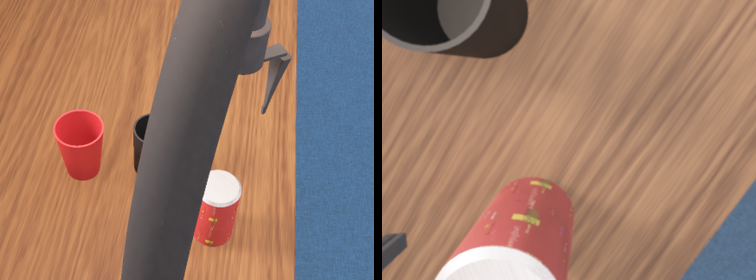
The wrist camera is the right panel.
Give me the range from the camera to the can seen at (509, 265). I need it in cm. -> 17.1 cm
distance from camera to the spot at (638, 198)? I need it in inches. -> 11.3 in
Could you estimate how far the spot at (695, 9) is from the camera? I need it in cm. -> 25.8 cm
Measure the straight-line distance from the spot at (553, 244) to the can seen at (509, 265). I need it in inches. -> 1.3 in
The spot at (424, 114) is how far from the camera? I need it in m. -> 0.285 m
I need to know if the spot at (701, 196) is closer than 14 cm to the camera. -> no
